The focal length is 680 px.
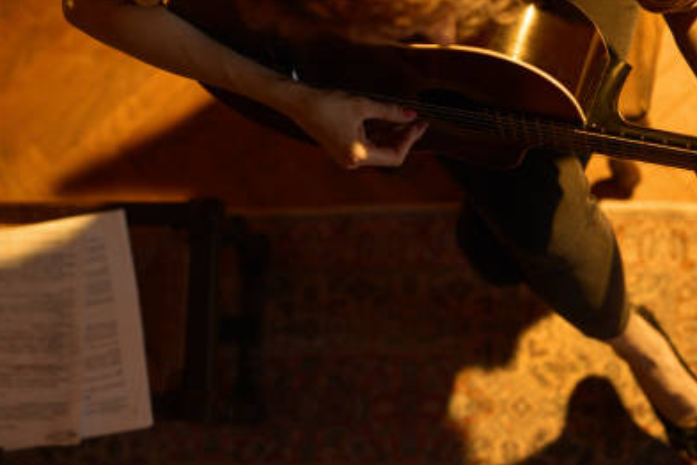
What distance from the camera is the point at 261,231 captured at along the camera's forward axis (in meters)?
1.55

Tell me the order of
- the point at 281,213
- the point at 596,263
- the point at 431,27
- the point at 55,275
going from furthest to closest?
the point at 281,213, the point at 55,275, the point at 596,263, the point at 431,27

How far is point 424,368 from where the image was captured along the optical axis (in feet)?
4.78

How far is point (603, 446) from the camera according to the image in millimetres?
1377

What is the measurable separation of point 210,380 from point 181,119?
2.25ft

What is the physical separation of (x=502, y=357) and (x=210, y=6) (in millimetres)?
906

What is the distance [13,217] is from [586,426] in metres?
1.19

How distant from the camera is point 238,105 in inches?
47.5

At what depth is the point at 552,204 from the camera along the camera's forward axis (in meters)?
1.03

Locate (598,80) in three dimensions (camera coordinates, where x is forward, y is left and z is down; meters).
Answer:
(0.92, -0.34, -0.21)

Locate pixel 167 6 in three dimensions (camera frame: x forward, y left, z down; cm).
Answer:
(103, 27, -34)

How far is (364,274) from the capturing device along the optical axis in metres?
1.50

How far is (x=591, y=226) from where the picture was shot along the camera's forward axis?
1.06 m

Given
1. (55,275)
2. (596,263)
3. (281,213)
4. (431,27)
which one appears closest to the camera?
(431,27)

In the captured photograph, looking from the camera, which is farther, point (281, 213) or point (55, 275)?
point (281, 213)

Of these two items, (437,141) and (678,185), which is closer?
(437,141)

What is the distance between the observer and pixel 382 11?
0.64 metres

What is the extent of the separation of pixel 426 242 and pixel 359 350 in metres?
0.28

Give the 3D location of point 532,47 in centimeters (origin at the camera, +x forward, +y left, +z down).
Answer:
(87, -24, -24)

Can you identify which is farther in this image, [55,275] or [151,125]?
[151,125]

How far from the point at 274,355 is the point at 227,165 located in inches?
17.7

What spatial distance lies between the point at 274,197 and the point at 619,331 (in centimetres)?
80

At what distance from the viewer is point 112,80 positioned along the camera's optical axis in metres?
1.66
